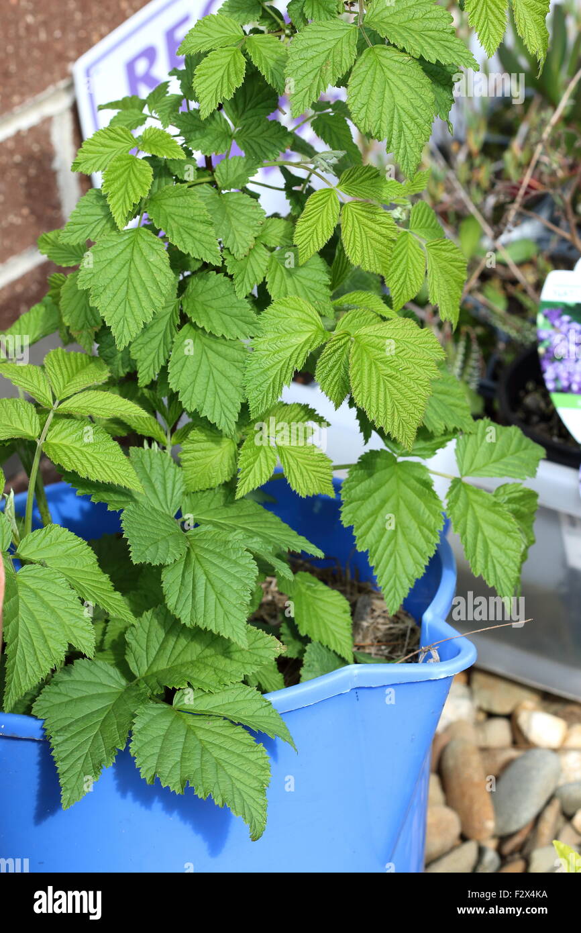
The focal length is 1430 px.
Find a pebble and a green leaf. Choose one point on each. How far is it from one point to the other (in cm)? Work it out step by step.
Pebble: pixel (467, 789), depth ≈ 94.9 cm
Green leaf: pixel (392, 519), depth ≈ 69.5 cm
Difference in the image plane ≈ 20.0 cm
Depth difference = 94.9 − 69.5 = 25.4 cm
Distance = √(difference in the image plane² + depth difference²) = √(20.0² + 25.4²) = 32.3 cm
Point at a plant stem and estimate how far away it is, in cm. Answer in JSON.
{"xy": [35, 474], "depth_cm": 66.8}
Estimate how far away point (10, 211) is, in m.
0.885
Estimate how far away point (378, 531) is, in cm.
69.2
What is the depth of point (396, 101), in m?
0.616
